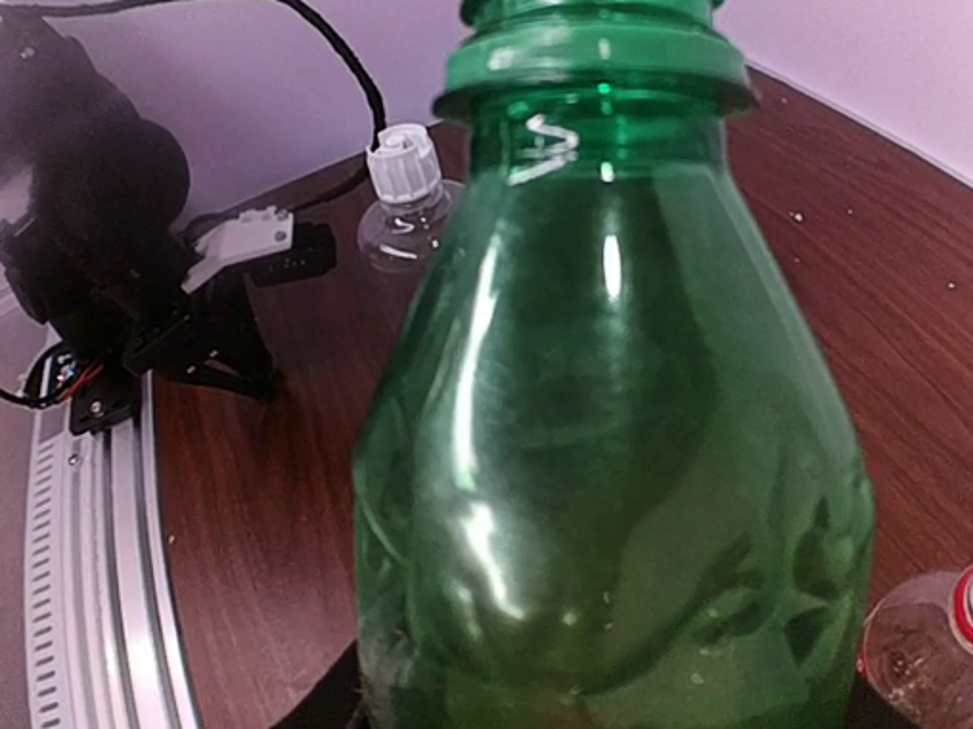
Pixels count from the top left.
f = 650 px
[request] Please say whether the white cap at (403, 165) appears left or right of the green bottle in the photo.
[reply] Left.
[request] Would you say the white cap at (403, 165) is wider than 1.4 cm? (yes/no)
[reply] Yes.
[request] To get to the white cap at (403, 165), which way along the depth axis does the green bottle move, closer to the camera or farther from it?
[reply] Farther.
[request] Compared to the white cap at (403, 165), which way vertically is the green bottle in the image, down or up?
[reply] Down.
